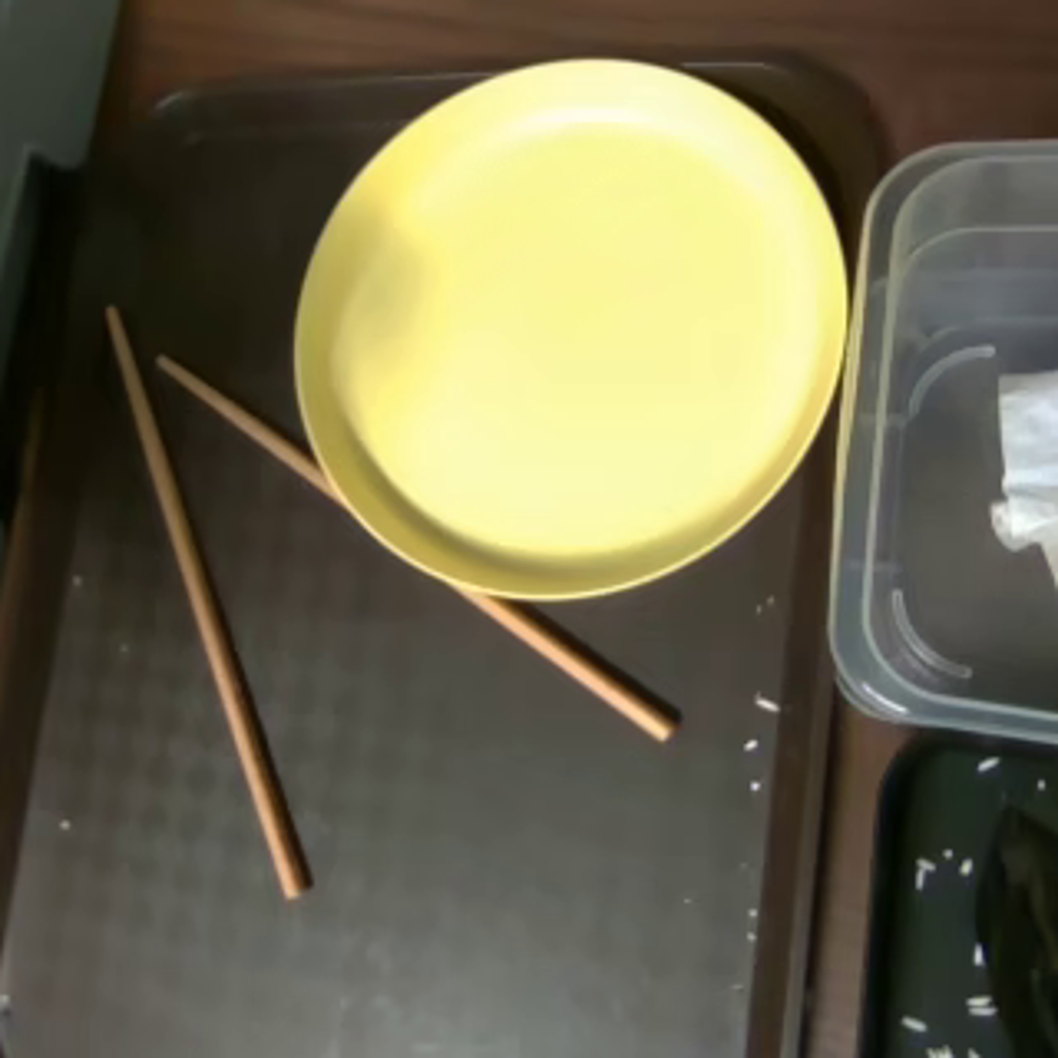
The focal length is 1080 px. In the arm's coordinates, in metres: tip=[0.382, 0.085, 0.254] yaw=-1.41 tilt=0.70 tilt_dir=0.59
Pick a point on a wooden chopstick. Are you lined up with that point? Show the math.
Wooden chopstick: pixel (507, 616)
Where the gripper would land, going straight down: (714, 767)
Gap right in the image: about -0.065 m
Gap up in the image: about 0.048 m
Image right, in the arm's axes = (cos(yaw), sin(yaw)) = (cos(-1.41), sin(-1.41)) = (0.160, -0.987)
Image up, in the arm's axes = (-sin(yaw), cos(yaw)) = (0.987, 0.160)
Move = gap right * image right + gap up * image up = -0.065 * (0.160, -0.987) + 0.048 * (0.987, 0.160) = (0.037, 0.072) m
Target = tip + move = (0.382, 0.085) + (0.037, 0.072) = (0.419, 0.157) m
Length of the move = sqrt(0.037^2 + 0.072^2) = 0.081 m
Lined up (within 0.02 m)? 0.081 >= 0.02, so no
